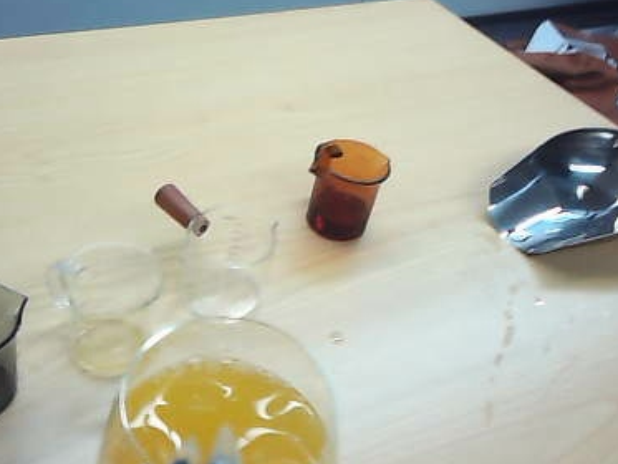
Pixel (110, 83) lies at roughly 71 centimetres from the camera.
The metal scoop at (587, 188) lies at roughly 70 centimetres from the camera.
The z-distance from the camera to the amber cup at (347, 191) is 56 centimetres.
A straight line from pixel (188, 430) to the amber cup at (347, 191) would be 34 centimetres long.
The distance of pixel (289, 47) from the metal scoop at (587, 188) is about 35 centimetres.
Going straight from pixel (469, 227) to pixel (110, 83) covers 36 centimetres.
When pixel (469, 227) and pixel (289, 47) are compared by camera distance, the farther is pixel (289, 47).
